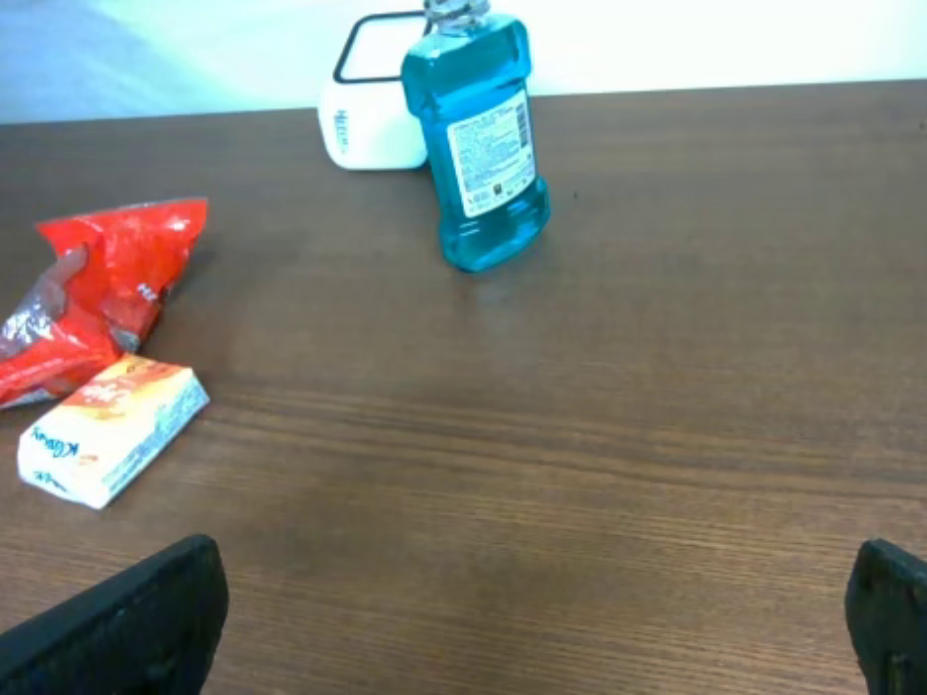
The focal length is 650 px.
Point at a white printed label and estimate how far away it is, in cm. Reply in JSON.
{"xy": [492, 151], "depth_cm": 36.6}
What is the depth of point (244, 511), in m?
0.289
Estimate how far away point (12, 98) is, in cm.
73.2
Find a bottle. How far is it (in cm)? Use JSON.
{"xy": [466, 64], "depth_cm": 33.0}
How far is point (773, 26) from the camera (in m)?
0.529
